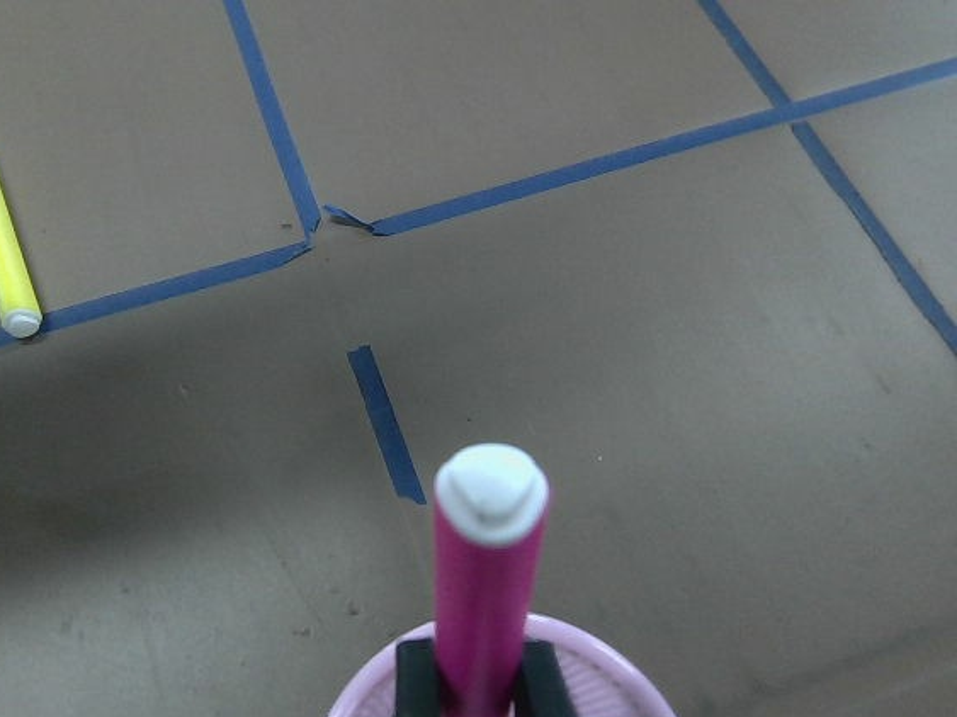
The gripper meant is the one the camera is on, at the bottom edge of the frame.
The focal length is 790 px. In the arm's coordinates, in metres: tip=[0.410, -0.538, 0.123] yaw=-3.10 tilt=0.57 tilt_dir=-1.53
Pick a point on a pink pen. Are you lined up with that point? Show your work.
Pink pen: at (483, 610)
Spot straight below the gripper: (475, 698)
Error right in the image ≈ -0.001 m
Error up in the image ≈ 0.007 m
Image right, in the arm's axes = (cos(yaw), sin(yaw)) = (cos(-3.10), sin(-3.10)) = (-0.999, -0.042)
Image up, in the arm's axes = (-sin(yaw), cos(yaw)) = (0.042, -0.999)
Move = error right * image right + error up * image up = -0.001 * (-0.999, -0.042) + 0.007 * (0.042, -0.999) = (0.001, -0.007) m
Goal = tip + move = (0.410, -0.538) + (0.001, -0.007) = (0.411, -0.545) m
Distance to move = sqrt(0.001^2 + (-0.007)^2) = 0.007 m
Lined up (within 0.02 m)? 0.007 < 0.02, so yes
